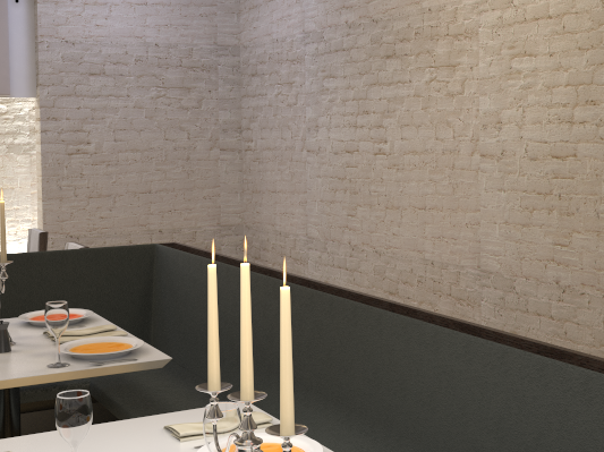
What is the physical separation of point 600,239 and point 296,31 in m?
4.12

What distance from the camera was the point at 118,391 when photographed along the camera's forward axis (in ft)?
15.1

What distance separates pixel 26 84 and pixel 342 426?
21.5 feet

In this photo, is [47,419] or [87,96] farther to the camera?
[87,96]

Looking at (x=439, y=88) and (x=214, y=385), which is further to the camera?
(x=439, y=88)

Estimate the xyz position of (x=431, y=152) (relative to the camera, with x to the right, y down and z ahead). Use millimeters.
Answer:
(906, -516, 6985)

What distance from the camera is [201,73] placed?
9.79m

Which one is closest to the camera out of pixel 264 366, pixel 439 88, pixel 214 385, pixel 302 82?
pixel 214 385

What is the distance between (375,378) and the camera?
336 centimetres

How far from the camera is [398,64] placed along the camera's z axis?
24.0 feet

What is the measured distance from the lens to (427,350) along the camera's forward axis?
121 inches

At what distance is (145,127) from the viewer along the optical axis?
31.5ft

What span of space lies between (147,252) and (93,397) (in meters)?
0.95

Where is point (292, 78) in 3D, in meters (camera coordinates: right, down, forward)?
(-0.08, -1.31, 8.91)

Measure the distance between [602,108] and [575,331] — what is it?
51.2 inches

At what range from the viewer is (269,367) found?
13.5ft

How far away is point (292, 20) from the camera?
885cm

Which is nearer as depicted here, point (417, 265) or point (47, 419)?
point (47, 419)

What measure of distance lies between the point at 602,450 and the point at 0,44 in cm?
776

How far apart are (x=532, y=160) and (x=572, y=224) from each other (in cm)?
52

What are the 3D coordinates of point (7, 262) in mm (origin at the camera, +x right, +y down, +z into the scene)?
(-1129, 136, 3957)

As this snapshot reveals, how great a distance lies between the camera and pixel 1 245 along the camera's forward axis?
3919mm

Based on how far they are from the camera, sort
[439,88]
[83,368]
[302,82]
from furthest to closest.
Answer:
[302,82] → [439,88] → [83,368]
